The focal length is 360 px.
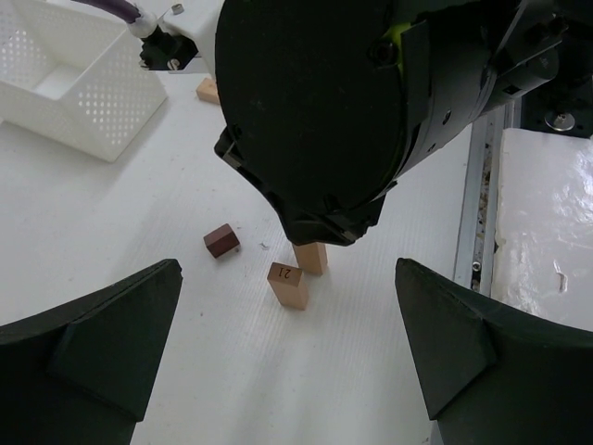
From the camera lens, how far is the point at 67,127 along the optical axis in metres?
0.394

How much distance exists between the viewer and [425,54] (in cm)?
8.3

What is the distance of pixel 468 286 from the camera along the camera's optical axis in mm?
332

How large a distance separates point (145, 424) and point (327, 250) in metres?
0.218

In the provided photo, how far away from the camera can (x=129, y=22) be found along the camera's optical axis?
164 millimetres

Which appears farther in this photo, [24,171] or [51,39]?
[51,39]

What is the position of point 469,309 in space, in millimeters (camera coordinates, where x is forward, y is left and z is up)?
(89, -42, -20)

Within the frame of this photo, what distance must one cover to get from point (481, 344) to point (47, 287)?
0.412 metres

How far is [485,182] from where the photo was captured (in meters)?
0.384

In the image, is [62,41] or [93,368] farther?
[62,41]

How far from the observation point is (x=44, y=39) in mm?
486

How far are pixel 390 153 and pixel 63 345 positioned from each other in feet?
0.299

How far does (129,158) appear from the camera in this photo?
0.432 metres

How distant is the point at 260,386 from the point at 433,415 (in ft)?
0.733

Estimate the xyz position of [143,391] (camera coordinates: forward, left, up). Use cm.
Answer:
(11.8, 5.1, -5.4)

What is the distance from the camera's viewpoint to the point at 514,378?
6.7 cm

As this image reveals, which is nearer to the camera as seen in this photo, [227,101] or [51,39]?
[227,101]
